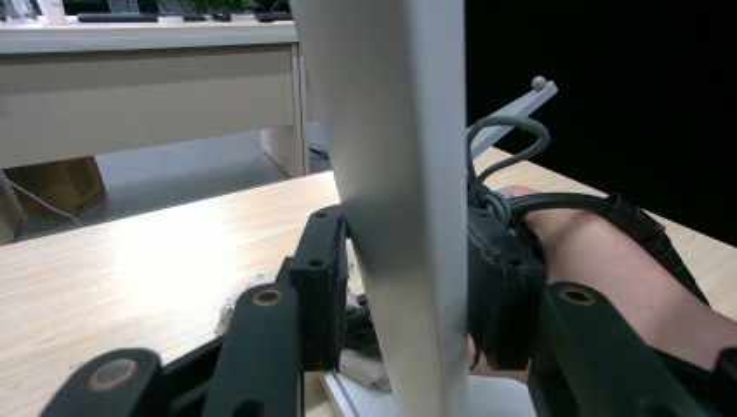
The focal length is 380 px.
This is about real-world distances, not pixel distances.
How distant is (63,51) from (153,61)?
251mm

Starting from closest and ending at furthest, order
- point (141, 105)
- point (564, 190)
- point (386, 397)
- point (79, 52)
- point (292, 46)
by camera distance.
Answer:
point (386, 397), point (564, 190), point (79, 52), point (141, 105), point (292, 46)

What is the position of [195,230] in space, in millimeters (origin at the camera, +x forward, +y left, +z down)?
(423, 194, 23)

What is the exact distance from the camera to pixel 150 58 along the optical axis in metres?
1.319

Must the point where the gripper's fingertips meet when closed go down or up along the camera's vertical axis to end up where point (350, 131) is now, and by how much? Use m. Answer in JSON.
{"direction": "up", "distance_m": 0.024}

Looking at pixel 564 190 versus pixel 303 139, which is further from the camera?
pixel 303 139

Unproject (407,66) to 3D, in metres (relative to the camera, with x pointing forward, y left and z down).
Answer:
(0.050, -0.005, -0.019)

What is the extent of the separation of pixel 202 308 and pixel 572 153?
1.251 metres

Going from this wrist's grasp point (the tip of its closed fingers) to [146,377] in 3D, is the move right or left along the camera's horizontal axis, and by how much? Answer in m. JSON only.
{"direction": "left", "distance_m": 0.041}

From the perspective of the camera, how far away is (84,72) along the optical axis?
1242mm

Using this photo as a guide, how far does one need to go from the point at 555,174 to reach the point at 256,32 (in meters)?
1.298

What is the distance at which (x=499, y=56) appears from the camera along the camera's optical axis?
1336 mm

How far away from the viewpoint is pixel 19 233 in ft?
4.890

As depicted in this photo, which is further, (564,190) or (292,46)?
(292,46)

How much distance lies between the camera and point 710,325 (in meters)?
0.127

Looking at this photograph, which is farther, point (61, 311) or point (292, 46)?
point (292, 46)

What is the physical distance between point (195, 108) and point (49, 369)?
1.393m

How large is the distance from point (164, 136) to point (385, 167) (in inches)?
64.50

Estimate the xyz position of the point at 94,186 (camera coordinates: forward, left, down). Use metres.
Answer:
(1.701, 1.243, -0.104)

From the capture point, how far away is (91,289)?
0.337m

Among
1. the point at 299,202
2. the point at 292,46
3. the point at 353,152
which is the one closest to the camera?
the point at 353,152

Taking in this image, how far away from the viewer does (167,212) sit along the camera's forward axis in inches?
17.80

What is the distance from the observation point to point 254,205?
473mm

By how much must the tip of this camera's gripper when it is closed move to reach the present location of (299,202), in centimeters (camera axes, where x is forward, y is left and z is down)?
(37.2, 9.7, -1.7)

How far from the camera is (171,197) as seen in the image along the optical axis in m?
1.801

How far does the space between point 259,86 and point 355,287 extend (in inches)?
56.05

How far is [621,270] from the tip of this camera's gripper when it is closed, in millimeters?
93
